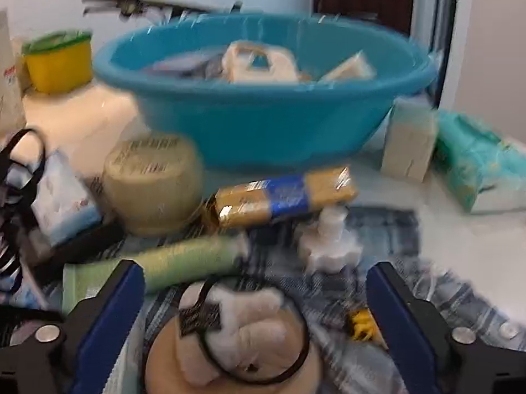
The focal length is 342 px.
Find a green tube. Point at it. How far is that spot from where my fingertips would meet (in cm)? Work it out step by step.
Where the fingertips would meet: at (254, 268), depth: about 12.9 cm
Green tube: at (187, 260), depth: about 18.6 cm
Ahead = object depth - fingertip depth = 18.6 - 12.9 = 5.7 cm
Right of the fingertips: about -3.7 cm
Down from the fingertips: about 1.2 cm
Total distance = sqrt(ahead^2 + right^2 + down^2) = sqrt(5.7^2 + (-3.7)^2 + 1.2^2) = 6.9 cm
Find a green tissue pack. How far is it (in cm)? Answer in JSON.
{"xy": [490, 164], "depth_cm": 22.7}
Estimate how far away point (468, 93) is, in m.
1.214
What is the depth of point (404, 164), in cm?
27.7
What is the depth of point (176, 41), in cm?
42.1
